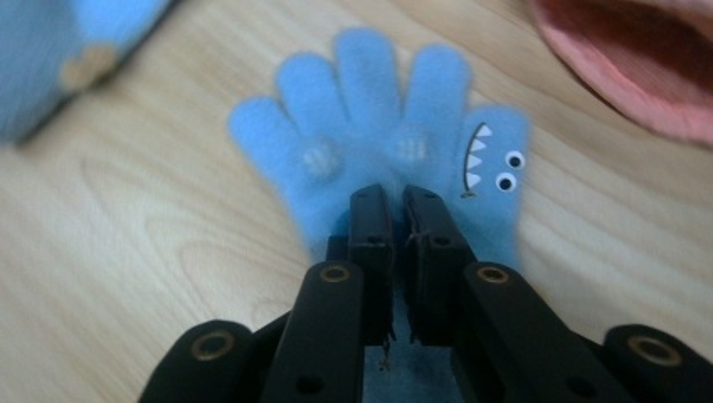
Guess how far pixel [385, 323] is from the lens. No need to be exact.
Answer:
8 centimetres
What's the distance to pixel [525, 145] from the camera position? No need to be exact.
Answer:
12 centimetres
I want to know how far pixel [348, 212] is from the camera. No need to be exact.
Answer:
9 centimetres
I'd like to know the distance between pixel [348, 212] and pixel [385, 323]. No need to be exact.
Answer:
3 centimetres
What is the distance between pixel [105, 61] and pixel [41, 286], measured point to point? No need to be exact.
Answer:
8 centimetres
